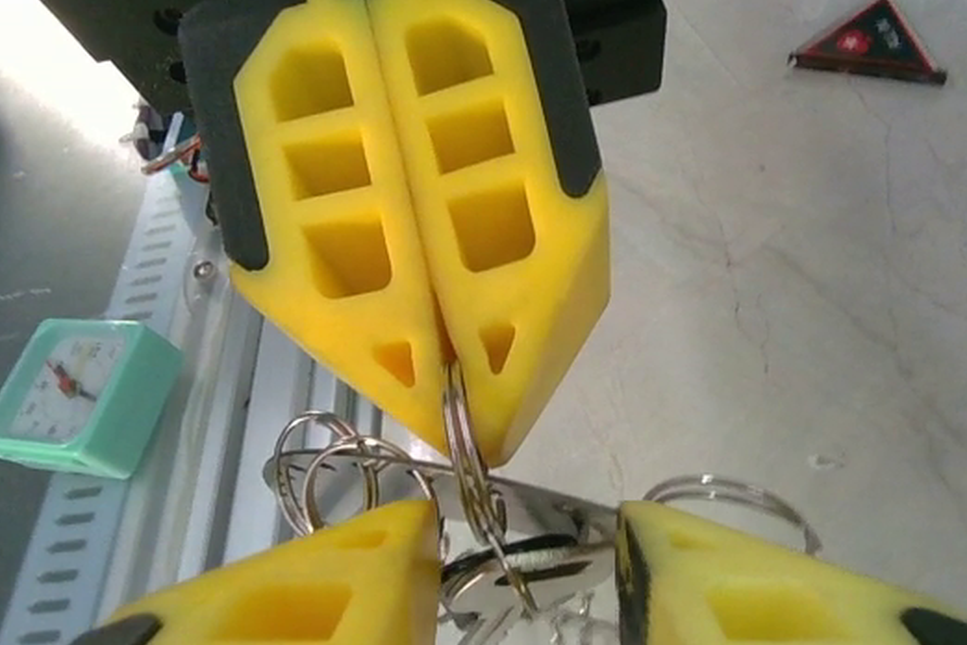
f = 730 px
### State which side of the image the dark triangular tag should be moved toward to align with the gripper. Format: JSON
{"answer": "left"}

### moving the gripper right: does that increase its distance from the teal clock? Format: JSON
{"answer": true}

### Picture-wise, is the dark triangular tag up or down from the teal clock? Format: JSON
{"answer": "up"}

